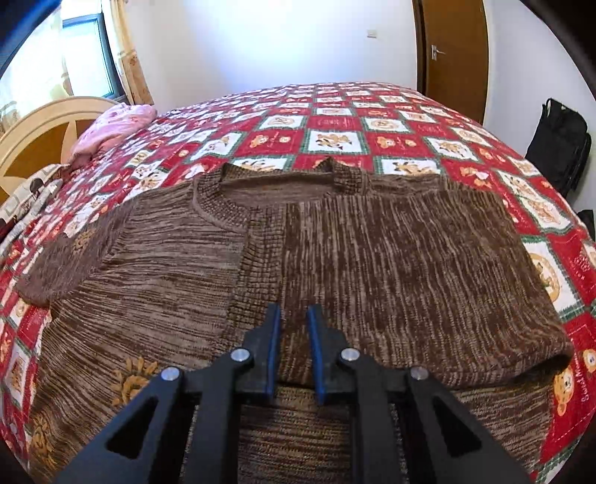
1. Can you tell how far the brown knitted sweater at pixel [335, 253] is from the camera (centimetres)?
14.6 centimetres from the camera.
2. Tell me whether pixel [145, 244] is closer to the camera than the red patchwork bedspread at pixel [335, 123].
Yes
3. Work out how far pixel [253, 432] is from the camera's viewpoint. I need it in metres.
Its depth is about 0.082 metres.
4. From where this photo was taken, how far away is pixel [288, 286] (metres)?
Estimated at 0.135 metres.
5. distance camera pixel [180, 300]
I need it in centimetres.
That's 13.6 centimetres.
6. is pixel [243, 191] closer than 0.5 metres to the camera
Yes
